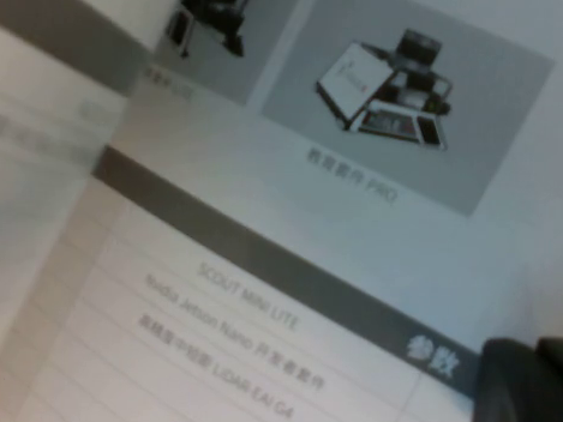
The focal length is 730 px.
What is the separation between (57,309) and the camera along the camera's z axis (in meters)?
0.144

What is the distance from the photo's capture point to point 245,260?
136 millimetres

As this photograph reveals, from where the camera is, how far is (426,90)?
12.9cm

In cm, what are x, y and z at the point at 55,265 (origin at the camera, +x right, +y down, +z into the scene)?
(-4.5, 1.1, 14.5)

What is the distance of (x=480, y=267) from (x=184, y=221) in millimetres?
54

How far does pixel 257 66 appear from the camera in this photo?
0.136m

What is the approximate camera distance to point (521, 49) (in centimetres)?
12.6

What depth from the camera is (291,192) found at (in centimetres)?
13.4

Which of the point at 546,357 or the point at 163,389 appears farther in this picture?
the point at 163,389

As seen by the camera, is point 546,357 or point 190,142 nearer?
point 546,357

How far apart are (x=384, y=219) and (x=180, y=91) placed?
4.6cm

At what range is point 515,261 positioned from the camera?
12.5 cm

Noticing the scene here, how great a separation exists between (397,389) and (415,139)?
4.4cm

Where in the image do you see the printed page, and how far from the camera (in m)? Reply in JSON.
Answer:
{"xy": [343, 192], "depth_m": 0.132}

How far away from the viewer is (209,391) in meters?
0.136

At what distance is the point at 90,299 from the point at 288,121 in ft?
0.172

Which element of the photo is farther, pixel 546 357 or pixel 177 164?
pixel 177 164

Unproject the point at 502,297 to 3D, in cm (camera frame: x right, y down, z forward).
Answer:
(3.7, 1.5, 12.5)
